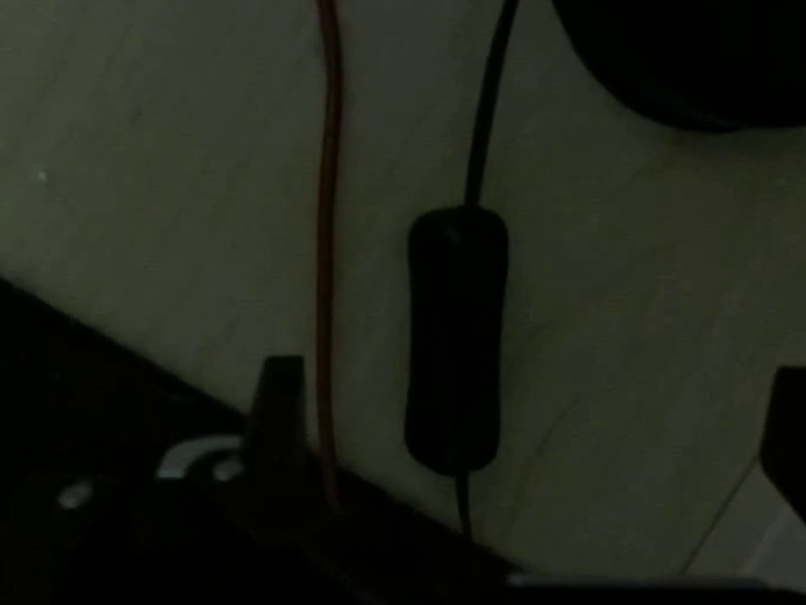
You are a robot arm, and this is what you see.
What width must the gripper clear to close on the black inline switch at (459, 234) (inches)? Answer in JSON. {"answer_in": 0.8}
